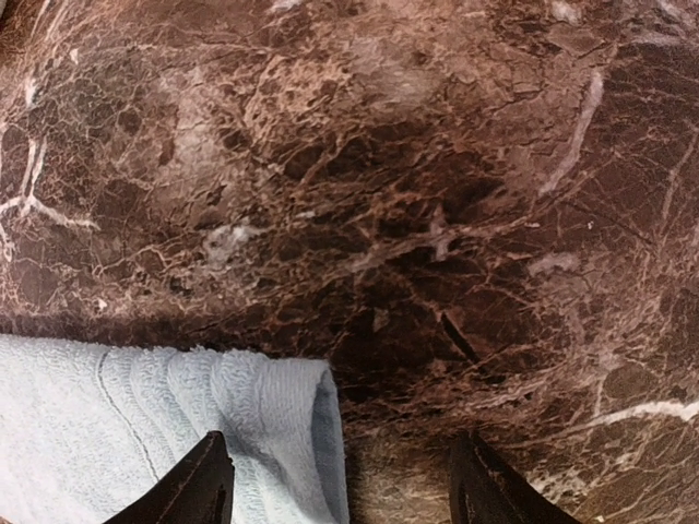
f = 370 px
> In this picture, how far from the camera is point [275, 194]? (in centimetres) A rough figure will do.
I'd say 10cm.
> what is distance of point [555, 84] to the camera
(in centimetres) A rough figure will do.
Looks like 8cm.
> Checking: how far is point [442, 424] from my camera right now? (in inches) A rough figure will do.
Roughly 4in.
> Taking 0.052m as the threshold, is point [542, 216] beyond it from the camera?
yes
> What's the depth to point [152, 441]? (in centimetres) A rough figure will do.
Roughly 11cm.
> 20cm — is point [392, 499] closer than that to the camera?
yes
